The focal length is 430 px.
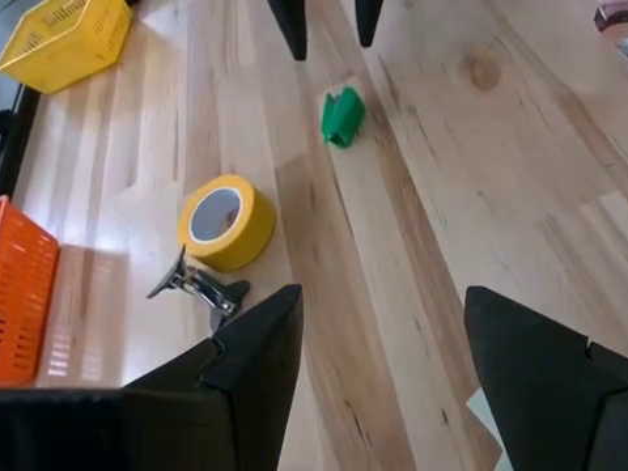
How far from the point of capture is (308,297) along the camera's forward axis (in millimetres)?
249

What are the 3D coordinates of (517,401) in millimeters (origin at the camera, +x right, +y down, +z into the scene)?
(39, 32, 78)

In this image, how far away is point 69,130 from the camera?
0.503m

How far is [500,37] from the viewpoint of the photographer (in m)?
0.265

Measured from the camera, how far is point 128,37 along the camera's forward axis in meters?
0.541

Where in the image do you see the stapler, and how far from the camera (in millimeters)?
[342, 115], 281 millimeters

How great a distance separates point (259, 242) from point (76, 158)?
296 mm

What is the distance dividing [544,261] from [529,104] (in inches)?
3.84

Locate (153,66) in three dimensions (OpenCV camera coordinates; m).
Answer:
(-0.174, -0.185, 0.477)

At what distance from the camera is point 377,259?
238mm

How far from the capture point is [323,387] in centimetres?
22.0

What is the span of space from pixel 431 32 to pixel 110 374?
328 millimetres

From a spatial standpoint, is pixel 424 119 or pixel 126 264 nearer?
pixel 424 119

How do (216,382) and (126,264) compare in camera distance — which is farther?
(126,264)

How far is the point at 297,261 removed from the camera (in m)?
0.265

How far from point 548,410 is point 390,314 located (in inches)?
6.02

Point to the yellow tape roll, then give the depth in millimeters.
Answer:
(228, 223), 277 millimeters

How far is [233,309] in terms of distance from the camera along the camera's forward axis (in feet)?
0.872

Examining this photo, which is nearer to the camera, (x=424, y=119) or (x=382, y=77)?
(x=424, y=119)
